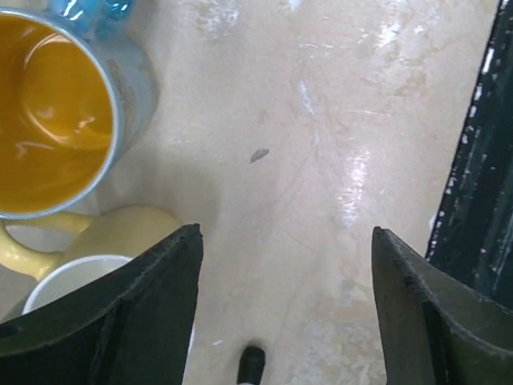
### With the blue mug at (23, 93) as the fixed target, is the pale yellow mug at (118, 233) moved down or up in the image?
up

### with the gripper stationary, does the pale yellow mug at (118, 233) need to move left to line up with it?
No.

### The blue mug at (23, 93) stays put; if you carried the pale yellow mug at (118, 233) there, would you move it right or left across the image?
left

